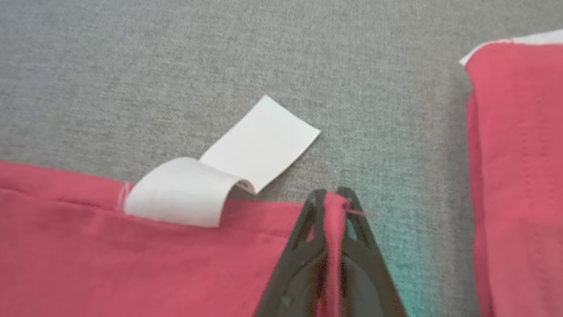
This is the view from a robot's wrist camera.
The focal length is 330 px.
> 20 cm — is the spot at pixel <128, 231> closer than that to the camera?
Yes.
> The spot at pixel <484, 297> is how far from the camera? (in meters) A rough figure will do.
0.08 m.
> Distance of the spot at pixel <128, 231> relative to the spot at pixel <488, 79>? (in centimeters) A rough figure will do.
12 cm.
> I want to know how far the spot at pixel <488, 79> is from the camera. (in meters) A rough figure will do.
0.09 m.
